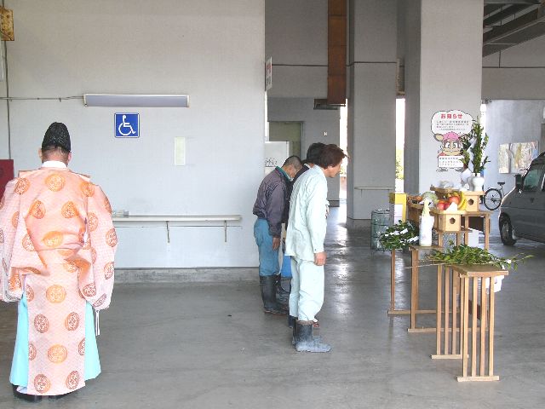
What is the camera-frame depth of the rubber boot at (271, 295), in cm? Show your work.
Edges: (271, 275), (277, 314)
True span across the line of sight ≈ 39.1 cm
Span in the image = √((277 − 271)² + (314 − 275)²) = 39 px
Focal length ≈ 720 px
Distance from the camera = focal length × true span / span in the image = 720 × 39.1 / 39 = 721.8 cm
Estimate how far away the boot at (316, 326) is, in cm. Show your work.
Edges: (287, 325), (320, 325)
True span across the line of sight ≈ 26.6 cm
Span in the image = 320 − 287 = 33 px
Distance from the camera = focal length × true span / span in the image = 720 × 26.6 / 33 = 580.4 cm
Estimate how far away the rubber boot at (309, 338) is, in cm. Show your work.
Edges: (294, 347), (331, 347)
True span across the line of sight ≈ 29.0 cm
Span in the image = 331 − 294 = 37 px
Distance from the camera = focal length × true span / span in the image = 720 × 29.0 / 37 = 564.3 cm
